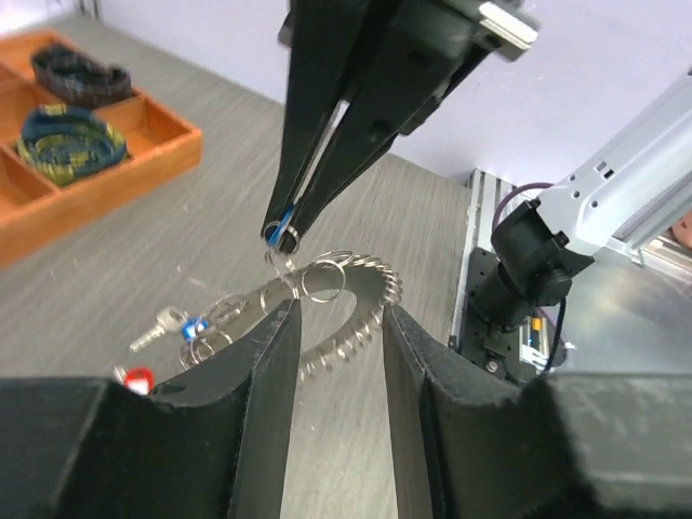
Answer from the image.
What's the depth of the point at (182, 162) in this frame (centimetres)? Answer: Roughly 50.2 cm
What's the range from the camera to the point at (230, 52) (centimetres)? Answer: Roughly 70.5 cm
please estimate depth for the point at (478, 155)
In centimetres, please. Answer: Roughly 71.8 cm
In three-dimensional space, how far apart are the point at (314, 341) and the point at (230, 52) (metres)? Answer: Roughly 0.541 m
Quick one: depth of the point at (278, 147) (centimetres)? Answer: Roughly 60.8 cm
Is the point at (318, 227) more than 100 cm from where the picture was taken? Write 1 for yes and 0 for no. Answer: 0
